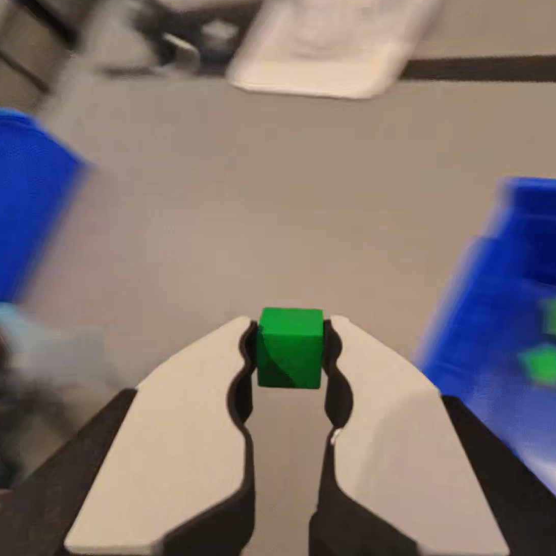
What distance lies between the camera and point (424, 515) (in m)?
0.061

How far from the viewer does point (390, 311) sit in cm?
33.7

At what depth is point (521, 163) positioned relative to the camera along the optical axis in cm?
33.3

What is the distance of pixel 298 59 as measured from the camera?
1.731ft

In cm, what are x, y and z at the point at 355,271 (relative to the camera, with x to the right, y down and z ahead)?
(6.9, -0.1, 37.1)

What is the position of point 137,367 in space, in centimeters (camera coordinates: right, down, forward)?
(-16.3, 10.9, 47.2)

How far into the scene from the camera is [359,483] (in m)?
0.067

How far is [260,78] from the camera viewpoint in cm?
55.4

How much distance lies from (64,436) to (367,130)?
0.494m

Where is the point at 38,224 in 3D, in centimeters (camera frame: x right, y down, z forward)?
(-38.3, -7.4, 69.9)

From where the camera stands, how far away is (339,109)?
1.524ft

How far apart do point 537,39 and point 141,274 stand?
1.512 ft

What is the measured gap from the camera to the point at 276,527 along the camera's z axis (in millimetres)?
307

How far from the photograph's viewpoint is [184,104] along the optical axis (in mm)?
634
